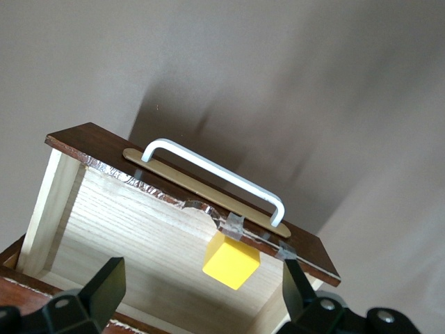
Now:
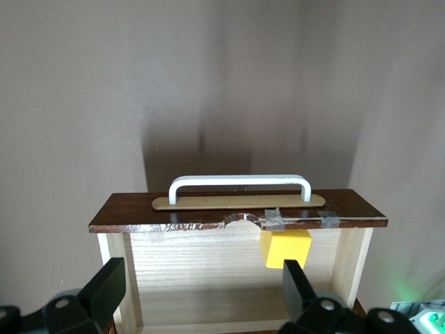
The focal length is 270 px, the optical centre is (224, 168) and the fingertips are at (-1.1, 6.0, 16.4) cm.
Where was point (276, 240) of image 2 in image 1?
[225, 248]
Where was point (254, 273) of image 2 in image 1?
[187, 273]
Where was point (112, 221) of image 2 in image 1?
[74, 144]
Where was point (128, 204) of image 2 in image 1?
[99, 139]
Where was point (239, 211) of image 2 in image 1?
[205, 201]
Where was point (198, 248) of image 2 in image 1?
[145, 220]
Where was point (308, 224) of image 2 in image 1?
[264, 247]
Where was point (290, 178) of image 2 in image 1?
[270, 195]
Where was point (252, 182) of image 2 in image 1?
[231, 180]
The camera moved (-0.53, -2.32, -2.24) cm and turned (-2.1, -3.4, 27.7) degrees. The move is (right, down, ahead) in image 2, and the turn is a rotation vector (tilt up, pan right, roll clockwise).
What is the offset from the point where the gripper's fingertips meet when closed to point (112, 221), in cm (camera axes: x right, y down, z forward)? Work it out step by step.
In image 1: (74, 144)
Lens distortion: small
Without the rotation = (74, 144) rotated by (2.1, 3.4, -27.7) degrees = (97, 202)
Parallax in y = 202 − 221 = -19 px
Pixels from centre = 202 − 168 = 34 px
Depth = (focal length × move down − pixels from centre × move ahead) / parallax = (270 × (-2.32) − 34 × (-2.24)) / (-19) = (-626.4 − (-76.16)) / (-19) = -550.24 / (-19) = 29.0 cm
Right of the camera ≈ -12.1 cm
Down from the camera ≈ 5.8 cm
From the fingertips = (right, down, depth) − fingertips = (-12.1, 5.8, 29.0) − (-1.1, 6.0, 16.4) = (-11.0, -0.2, 12.6) cm
Is that point where the fingertips would close? no
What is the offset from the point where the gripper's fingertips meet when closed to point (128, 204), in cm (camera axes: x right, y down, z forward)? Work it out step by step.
In image 1: (99, 139)
Lens distortion: small
Without the rotation = (99, 139) rotated by (2.1, 3.4, -27.7) degrees = (116, 186)
Parallax in y = 186 − 204 = -18 px
Pixels from centre = 186 − 168 = 18 px
Depth = (focal length × move down − pixels from centre × move ahead) / parallax = (270 × (-2.32) − 18 × (-2.24)) / (-18) = (-626.4 − (-40.32)) / (-18) = -586.08 / (-18) = 32.6 cm
Right of the camera ≈ -11.6 cm
Down from the camera ≈ 4.5 cm
From the fingertips = (right, down, depth) − fingertips = (-11.6, 4.5, 32.6) − (-1.1, 6.0, 16.4) = (-10.5, -1.5, 16.2) cm
Is that point where the fingertips would close? no
